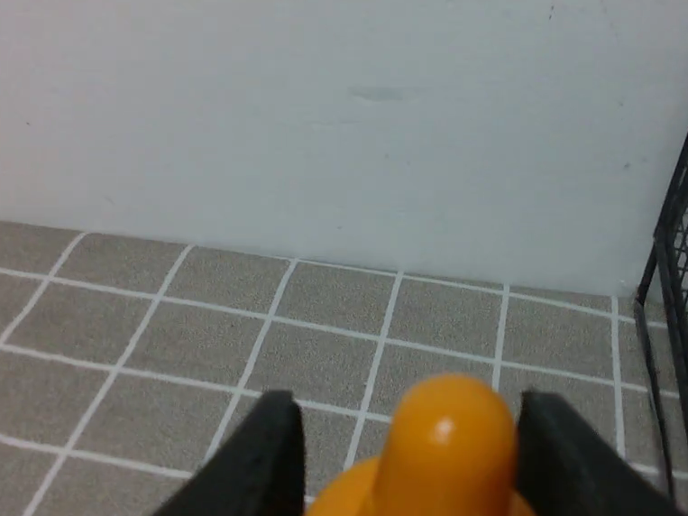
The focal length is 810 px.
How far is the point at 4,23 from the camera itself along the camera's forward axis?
0.333 m

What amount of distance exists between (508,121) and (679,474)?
0.489ft

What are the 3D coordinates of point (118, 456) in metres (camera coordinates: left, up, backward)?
(0.077, -0.068, -0.288)

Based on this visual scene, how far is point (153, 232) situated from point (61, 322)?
0.228 ft

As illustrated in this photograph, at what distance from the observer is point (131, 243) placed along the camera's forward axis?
0.377 metres

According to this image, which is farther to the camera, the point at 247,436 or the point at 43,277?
the point at 43,277

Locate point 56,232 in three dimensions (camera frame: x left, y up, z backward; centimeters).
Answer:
(13.0, 1.2, -38.0)

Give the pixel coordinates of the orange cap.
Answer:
(449, 457)

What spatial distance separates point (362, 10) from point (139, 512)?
0.193 m

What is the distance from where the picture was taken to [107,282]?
35.6cm

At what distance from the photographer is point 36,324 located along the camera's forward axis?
0.334 metres

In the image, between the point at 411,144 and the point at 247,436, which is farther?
the point at 411,144

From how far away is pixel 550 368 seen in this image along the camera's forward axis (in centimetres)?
33.3

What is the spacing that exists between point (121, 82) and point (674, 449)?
26.2 centimetres

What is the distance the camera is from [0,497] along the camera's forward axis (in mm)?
273

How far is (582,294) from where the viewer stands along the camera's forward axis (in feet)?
1.215

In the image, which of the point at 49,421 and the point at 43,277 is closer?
the point at 49,421

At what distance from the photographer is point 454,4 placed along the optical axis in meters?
0.298
